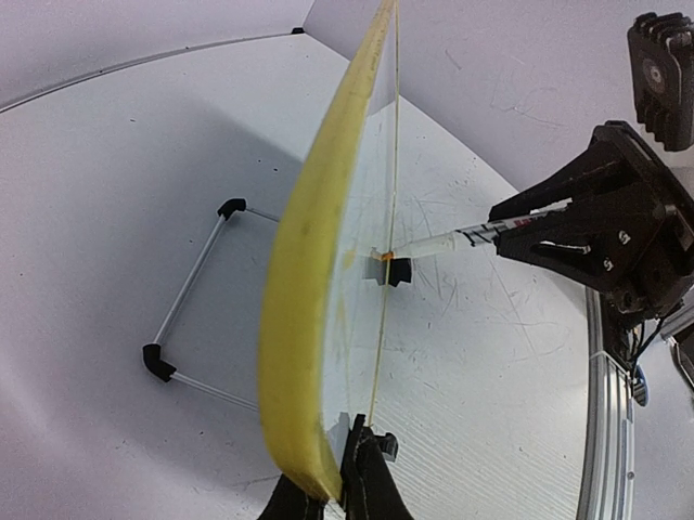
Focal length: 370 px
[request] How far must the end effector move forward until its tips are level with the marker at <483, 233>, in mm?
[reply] 92 millimeters
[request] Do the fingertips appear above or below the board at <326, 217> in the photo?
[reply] below
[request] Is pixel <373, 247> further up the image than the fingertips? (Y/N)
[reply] Y
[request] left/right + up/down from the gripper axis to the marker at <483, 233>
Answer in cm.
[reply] 6.8 centimeters right; 2.4 centimeters up
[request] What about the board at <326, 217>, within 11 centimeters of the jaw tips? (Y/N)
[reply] Y
